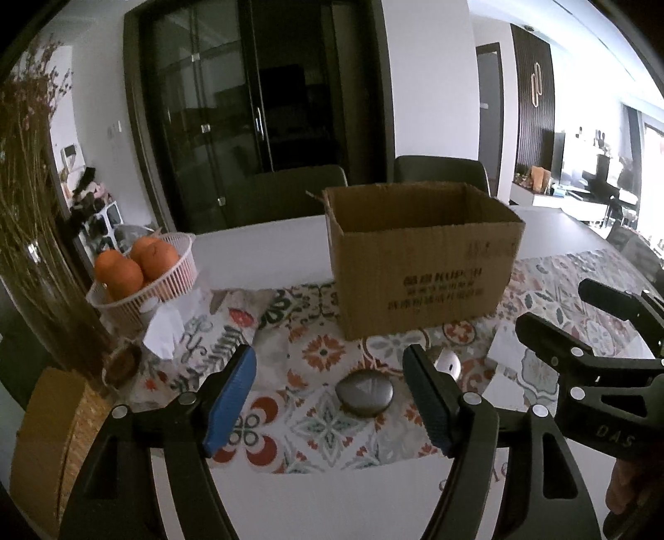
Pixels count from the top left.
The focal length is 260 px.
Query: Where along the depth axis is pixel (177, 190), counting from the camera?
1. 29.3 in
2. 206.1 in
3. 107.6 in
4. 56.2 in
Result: 4.
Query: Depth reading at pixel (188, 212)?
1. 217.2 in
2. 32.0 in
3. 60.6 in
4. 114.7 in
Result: 3.
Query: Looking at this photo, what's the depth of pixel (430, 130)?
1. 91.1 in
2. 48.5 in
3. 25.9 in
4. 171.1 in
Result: 2.
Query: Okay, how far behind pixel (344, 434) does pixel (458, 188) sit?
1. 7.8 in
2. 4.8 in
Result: 2.
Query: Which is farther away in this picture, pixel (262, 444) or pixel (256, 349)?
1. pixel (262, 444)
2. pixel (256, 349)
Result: 2.
